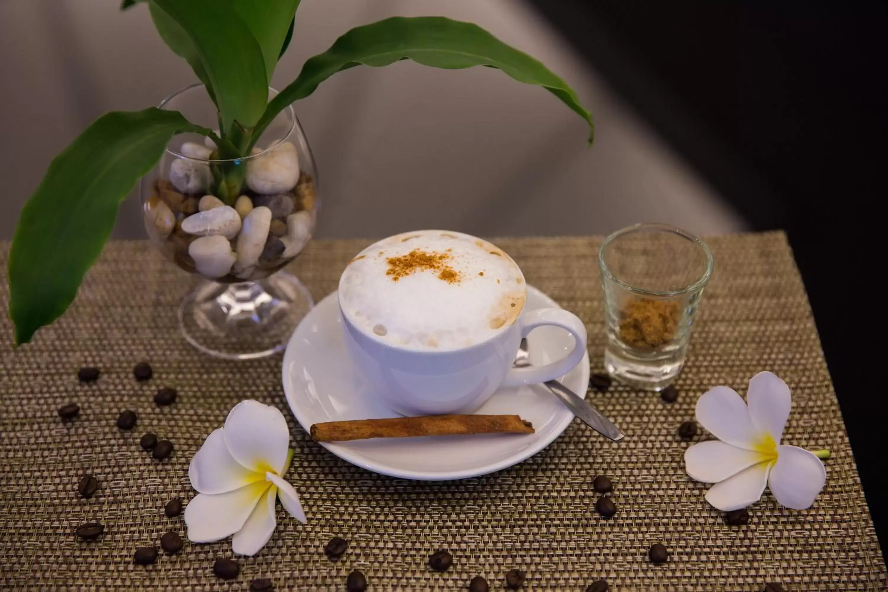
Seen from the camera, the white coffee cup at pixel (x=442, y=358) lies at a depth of 57.4 centimeters.
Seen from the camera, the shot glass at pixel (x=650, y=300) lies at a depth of 63.4 centimeters.
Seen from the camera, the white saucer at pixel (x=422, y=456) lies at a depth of 60.0 centimeters.
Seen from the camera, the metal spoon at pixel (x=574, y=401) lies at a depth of 62.0 centimeters.
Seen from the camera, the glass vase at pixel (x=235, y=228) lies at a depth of 62.1 centimeters.
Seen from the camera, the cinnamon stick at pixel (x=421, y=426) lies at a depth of 60.5 centimeters.
